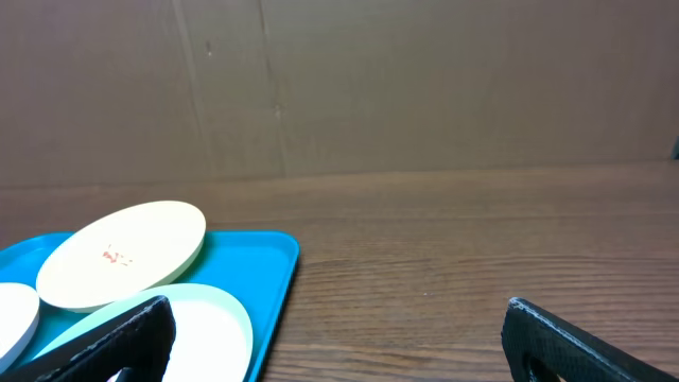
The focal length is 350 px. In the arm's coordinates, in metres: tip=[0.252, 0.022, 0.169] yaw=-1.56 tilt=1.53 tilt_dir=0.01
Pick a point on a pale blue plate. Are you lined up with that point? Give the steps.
Pale blue plate: pixel (207, 324)
Going straight down, the gripper lands: below the image
Gap right in the image ≈ -0.139 m
Gap up in the image ≈ 0.164 m
Image right, in the arm's axes = (cos(yaw), sin(yaw)) = (cos(-1.56), sin(-1.56)) = (0.011, -1.000)
Image up, in the arm's axes = (-sin(yaw), cos(yaw)) = (1.000, 0.011)
Move = gap right * image right + gap up * image up = -0.139 * (0.011, -1.000) + 0.164 * (1.000, 0.011) = (0.162, 0.141) m
Goal = tip + move = (0.252, 0.022) + (0.162, 0.141) = (0.414, 0.163) m
Distance to move = sqrt(0.162^2 + 0.141^2) = 0.215 m
Lined up (within 0.02 m)? 0.215 >= 0.02, so no
